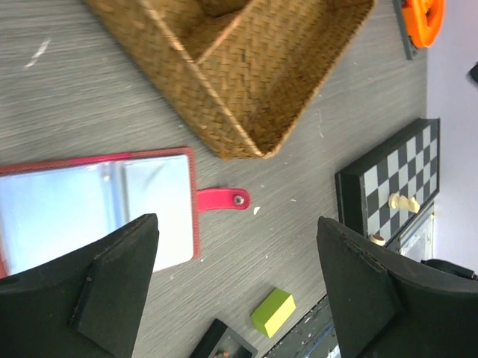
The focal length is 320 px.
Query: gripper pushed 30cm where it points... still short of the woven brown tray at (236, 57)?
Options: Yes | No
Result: No
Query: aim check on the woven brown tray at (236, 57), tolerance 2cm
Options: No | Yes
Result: No
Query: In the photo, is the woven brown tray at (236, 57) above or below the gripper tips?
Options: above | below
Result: above
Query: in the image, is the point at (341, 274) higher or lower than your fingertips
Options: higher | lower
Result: lower
